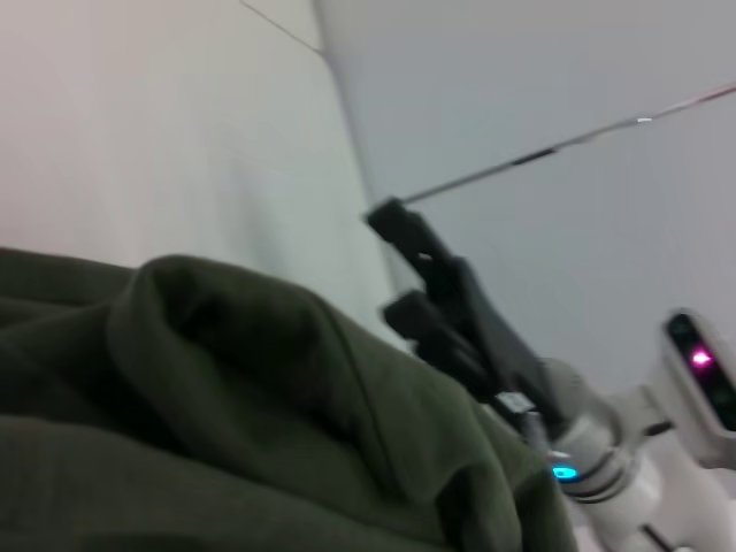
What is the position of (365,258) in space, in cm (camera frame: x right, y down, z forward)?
(0.5, -2.2, 68.7)

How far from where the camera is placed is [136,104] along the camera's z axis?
39.5 cm

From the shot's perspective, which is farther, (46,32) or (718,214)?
(718,214)

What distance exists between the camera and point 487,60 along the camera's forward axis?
64.7cm

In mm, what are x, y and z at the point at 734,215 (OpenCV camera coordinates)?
(311, -54, 588)

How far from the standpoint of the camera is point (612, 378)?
0.636 m

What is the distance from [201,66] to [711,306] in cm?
45.6

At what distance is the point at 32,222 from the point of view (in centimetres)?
29.6

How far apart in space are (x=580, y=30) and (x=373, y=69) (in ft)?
0.633

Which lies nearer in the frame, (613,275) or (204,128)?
(204,128)

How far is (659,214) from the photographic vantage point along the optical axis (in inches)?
23.91

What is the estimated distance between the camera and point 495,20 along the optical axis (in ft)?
2.108

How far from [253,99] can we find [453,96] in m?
0.207

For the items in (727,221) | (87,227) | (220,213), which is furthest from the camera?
(727,221)

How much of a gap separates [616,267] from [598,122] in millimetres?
128

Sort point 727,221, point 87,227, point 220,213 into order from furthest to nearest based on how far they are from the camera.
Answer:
point 727,221 → point 220,213 → point 87,227

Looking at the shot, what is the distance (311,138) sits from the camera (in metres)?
0.643

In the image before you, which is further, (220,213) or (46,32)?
(220,213)

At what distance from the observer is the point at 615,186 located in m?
0.617

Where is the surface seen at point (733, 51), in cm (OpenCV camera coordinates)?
(30.5, -18.7, 57.7)

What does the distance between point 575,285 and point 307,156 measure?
268 mm

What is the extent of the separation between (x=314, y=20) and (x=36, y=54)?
430mm

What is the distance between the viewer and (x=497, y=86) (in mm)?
645
